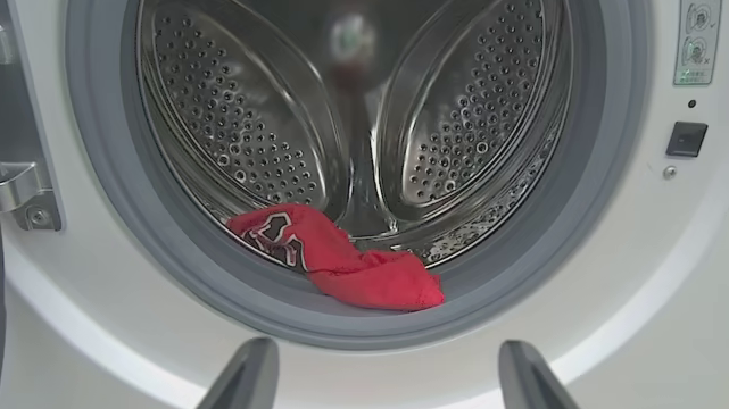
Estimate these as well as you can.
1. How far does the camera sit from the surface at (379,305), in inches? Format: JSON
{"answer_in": 15.5}
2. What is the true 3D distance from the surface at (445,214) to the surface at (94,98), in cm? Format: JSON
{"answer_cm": 24.1}
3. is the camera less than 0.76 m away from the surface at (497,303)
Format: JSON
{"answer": true}
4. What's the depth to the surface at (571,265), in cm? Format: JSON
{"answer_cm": 36.6}
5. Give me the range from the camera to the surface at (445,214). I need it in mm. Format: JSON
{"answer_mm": 425}
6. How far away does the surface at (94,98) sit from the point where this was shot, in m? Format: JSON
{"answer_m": 0.315}
